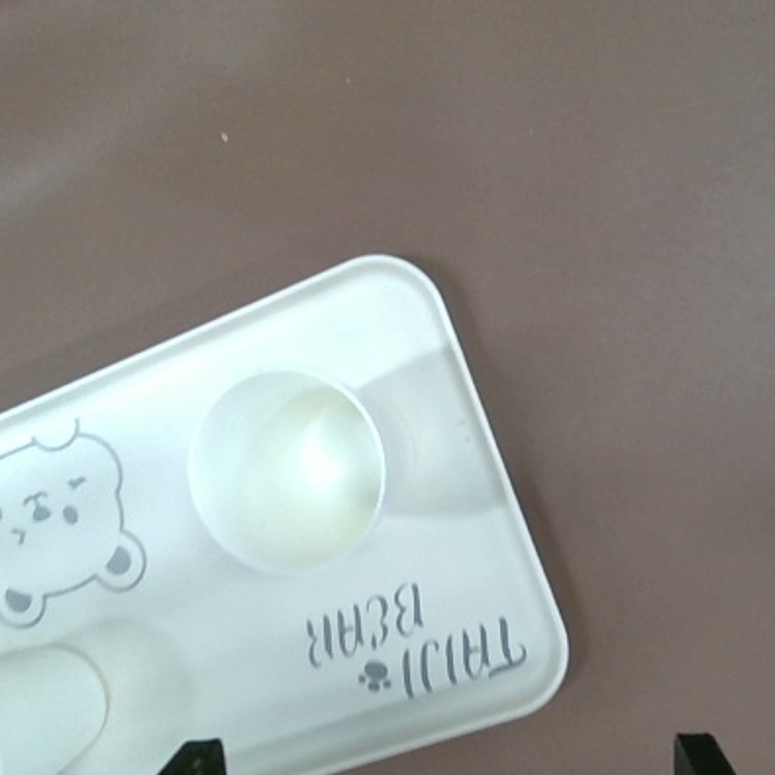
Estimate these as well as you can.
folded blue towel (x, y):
no folded blue towel in this image
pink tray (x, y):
pink tray not visible
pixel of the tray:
column 460, row 648
